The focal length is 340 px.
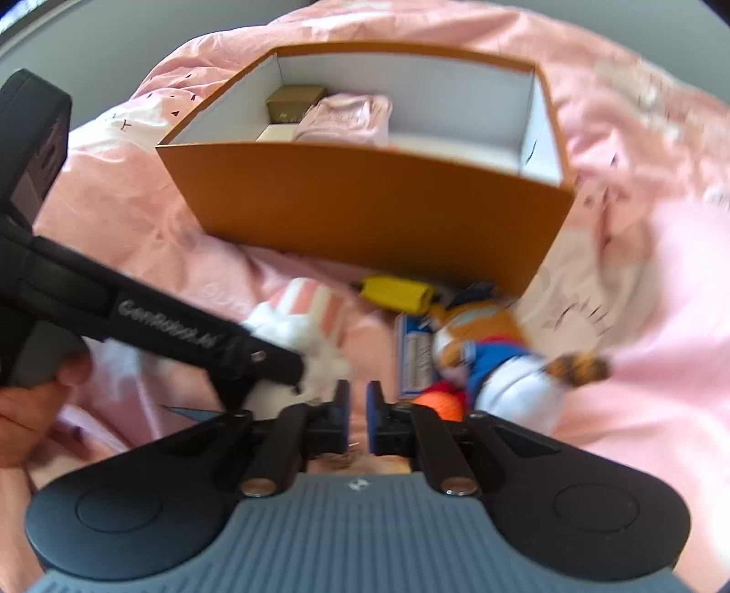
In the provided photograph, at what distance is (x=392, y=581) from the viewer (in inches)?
1.34

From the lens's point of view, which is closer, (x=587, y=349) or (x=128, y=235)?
(x=587, y=349)

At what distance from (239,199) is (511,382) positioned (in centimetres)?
22.5

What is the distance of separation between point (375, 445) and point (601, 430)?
16.4 cm

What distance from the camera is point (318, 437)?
0.086 meters

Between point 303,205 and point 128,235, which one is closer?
point 303,205

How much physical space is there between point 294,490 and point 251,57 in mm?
607

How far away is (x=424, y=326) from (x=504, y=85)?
0.882ft

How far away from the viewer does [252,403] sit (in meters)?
0.154

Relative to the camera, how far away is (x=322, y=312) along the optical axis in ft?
0.668

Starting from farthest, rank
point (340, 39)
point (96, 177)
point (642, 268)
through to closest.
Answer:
point (340, 39), point (96, 177), point (642, 268)

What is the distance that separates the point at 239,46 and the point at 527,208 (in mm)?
549

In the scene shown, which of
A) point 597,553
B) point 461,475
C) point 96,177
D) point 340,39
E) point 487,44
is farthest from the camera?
point 340,39

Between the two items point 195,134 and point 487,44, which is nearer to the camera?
point 195,134

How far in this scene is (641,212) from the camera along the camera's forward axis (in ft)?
0.740

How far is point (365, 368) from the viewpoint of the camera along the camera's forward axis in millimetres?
234

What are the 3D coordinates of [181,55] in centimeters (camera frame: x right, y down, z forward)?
(-31.7, -45.2, 42.7)

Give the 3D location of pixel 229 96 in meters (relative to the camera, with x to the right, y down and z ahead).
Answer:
(-0.127, -0.208, 0.275)

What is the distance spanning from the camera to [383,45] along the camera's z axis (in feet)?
0.922

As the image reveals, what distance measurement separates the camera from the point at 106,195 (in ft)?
0.825

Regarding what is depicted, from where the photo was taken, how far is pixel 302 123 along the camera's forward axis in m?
0.302

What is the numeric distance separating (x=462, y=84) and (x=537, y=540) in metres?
0.383

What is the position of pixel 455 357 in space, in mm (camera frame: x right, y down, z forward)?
(52, 27, 177)
